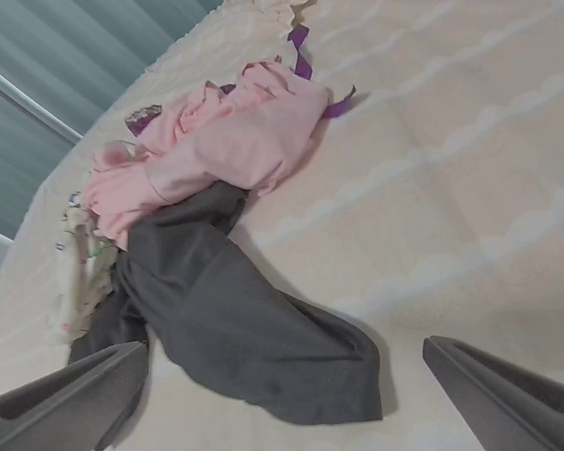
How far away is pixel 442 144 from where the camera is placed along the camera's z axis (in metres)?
0.188

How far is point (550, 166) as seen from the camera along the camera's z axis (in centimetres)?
13.8

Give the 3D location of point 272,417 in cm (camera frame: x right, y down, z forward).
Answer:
(-0.5, 11.8, 17.1)

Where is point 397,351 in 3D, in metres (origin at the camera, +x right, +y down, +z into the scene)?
(0.060, 0.067, 0.150)

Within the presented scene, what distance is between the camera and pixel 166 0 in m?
1.094

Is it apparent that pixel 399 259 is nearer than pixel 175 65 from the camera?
Yes

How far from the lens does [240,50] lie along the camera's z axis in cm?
47.6

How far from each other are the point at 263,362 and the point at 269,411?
0.032 m

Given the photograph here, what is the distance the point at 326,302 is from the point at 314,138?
146 millimetres

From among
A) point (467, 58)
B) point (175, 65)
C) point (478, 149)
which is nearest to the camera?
point (478, 149)

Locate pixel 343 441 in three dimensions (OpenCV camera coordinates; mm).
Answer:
(32, 115, 142)

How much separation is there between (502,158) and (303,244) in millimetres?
144

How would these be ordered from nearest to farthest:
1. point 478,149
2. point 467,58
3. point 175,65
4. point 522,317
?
1. point 522,317
2. point 478,149
3. point 467,58
4. point 175,65

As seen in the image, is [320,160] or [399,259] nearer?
[399,259]

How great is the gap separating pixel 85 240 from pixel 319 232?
10.15 inches

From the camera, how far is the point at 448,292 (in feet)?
0.488

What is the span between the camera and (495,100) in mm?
175

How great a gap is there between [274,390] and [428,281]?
104mm

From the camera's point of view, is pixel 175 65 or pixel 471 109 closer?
pixel 471 109

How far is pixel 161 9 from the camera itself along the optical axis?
1124mm

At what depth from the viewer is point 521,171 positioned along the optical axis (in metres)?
0.148

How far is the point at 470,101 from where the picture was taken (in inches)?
7.38

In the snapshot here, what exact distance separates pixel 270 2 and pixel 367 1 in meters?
0.173
